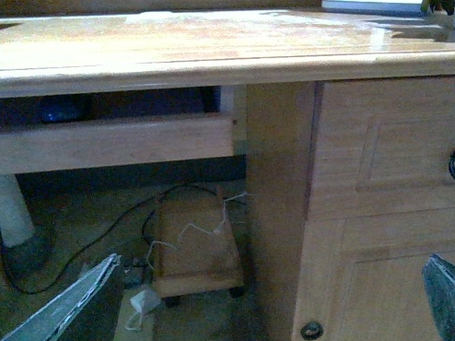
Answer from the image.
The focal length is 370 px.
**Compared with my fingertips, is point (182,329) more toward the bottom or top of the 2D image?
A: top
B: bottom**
B

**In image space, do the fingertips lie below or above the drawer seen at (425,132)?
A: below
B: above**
A

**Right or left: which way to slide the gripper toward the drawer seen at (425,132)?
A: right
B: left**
A

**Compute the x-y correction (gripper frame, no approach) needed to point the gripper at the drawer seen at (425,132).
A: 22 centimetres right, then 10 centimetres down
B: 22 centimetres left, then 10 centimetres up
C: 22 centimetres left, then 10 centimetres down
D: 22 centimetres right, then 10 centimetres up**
A

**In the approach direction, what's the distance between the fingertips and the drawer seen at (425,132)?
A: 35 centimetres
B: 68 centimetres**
A

